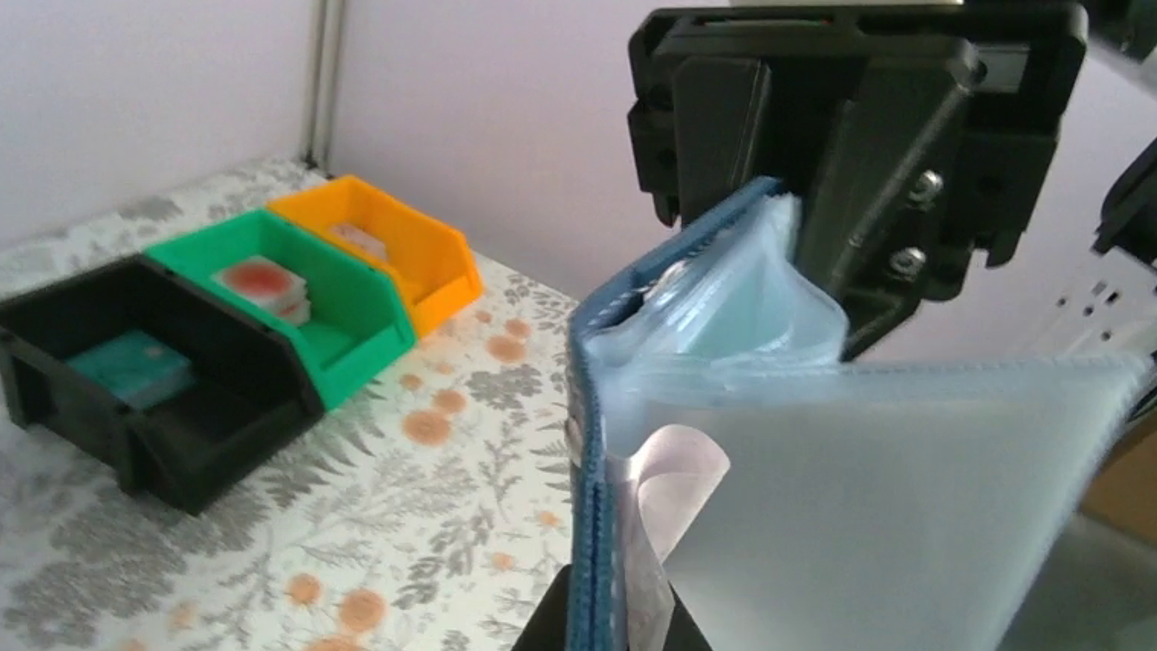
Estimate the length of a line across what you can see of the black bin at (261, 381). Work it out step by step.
Real span ≈ 13.1 cm
Opposite edges: (87, 452), (191, 285)
Span in the image = sqrt((191 - 87)^2 + (452 - 285)^2) = 197 px
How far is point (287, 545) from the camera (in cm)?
44.3
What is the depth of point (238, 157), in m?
0.766
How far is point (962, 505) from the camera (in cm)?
10.2
